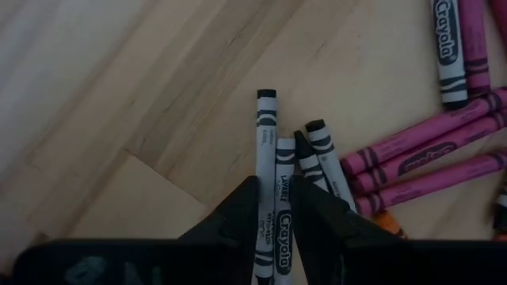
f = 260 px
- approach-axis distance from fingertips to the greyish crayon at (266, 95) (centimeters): 1.1
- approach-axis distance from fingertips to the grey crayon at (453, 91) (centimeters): 1.6
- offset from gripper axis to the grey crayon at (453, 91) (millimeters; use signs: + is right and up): +77, +40
